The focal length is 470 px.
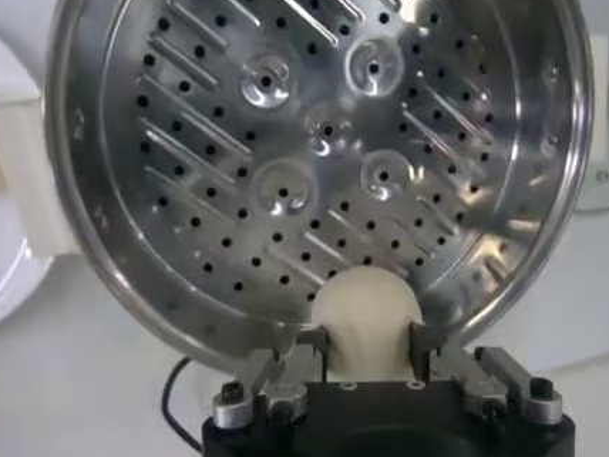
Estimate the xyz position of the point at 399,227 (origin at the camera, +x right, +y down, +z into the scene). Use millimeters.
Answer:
(70, -1, 340)

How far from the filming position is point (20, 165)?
0.256 metres

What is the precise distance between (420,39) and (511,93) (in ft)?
0.248

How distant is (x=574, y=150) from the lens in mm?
271

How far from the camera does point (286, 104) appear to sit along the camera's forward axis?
1.021 feet

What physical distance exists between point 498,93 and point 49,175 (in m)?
0.287

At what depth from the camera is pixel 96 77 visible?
0.279 meters

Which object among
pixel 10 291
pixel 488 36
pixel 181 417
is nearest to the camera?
pixel 488 36

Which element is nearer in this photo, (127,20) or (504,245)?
(127,20)

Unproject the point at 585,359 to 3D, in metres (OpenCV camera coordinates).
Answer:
(0.370, 0.172, 0.580)

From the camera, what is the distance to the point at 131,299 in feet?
0.828

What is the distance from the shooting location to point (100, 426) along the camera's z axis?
51.6cm

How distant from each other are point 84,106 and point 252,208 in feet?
0.382

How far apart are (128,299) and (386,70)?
0.214m

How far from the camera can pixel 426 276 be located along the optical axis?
34.6cm

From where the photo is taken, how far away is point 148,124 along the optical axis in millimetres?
304

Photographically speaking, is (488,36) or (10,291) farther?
(10,291)

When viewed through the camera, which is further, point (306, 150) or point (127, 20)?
point (306, 150)

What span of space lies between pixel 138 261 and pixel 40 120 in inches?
3.78

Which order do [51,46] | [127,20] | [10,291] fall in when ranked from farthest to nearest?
[10,291]
[127,20]
[51,46]

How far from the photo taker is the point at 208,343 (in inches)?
10.75

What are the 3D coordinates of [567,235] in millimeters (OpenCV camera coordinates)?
(312, 8, 529)

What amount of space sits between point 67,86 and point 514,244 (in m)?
0.274
